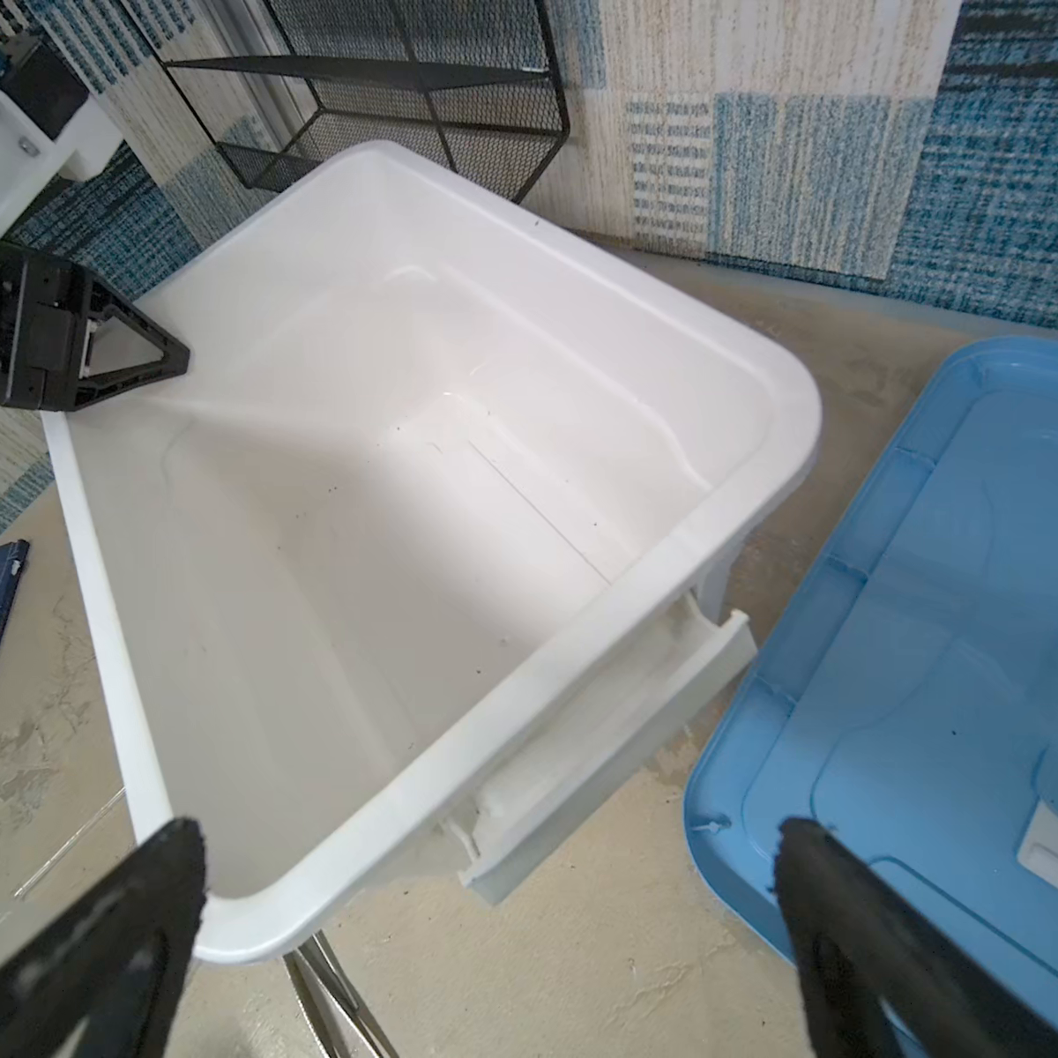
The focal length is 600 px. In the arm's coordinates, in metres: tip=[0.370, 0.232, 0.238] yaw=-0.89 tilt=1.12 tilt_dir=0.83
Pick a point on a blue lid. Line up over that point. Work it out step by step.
Blue lid: pixel (1008, 659)
Going straight down, the gripper lands at: (626, 940)
Error right in the image ~ 0.186 m
Error up in the image ~ 0.096 m
Image right, in the arm's axes = (cos(yaw), sin(yaw)) = (cos(-0.89), sin(-0.89)) = (0.629, -0.777)
Image up, in the arm's axes = (-sin(yaw), cos(yaw)) = (0.777, 0.629)
Move = error right * image right + error up * image up = 0.186 * (0.629, -0.777) + 0.096 * (0.777, 0.629) = (0.192, -0.084) m
New position = tip + move = (0.370, 0.232) + (0.192, -0.084) = (0.562, 0.148) m
Distance to move = sqrt(0.192**2 + (-0.084)**2) = 0.210 m
Lined up before the move (within 0.02 m)? 0.210 >= 0.02, so no
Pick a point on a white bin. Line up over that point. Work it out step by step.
White bin: pixel (403, 526)
Going straight down, the gripper lands at: (626, 940)
Error right in the image ~ -0.115 m
Error up in the image ~ 0.217 m
Image right, in the arm's axes = (cos(yaw), sin(yaw)) = (cos(-0.89), sin(-0.89)) = (0.629, -0.777)
Image up, in the arm's axes = (-sin(yaw), cos(yaw)) = (0.777, 0.629)
Move = error right * image right + error up * image up = -0.115 * (0.629, -0.777) + 0.217 * (0.777, 0.629) = (0.096, 0.226) m
New position = tip + move = (0.370, 0.232) + (0.096, 0.226) = (0.466, 0.458) m
Distance to move = sqrt(0.096**2 + 0.226**2) = 0.246 m
Lined up before the move (within 0.02 m)? 0.246 >= 0.02, so no
